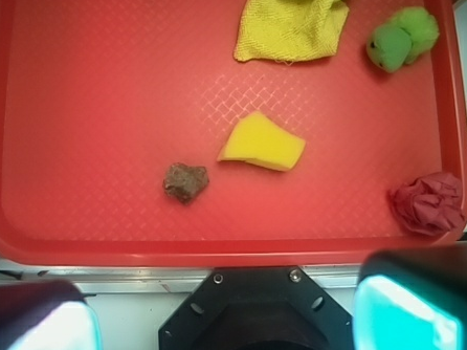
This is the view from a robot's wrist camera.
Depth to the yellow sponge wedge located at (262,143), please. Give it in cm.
27 cm
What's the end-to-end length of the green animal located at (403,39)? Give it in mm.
65 mm
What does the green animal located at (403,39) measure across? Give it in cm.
4 cm
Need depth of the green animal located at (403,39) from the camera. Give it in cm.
27 cm
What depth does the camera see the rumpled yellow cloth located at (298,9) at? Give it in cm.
28 cm
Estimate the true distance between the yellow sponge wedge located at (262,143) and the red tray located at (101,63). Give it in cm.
16 cm
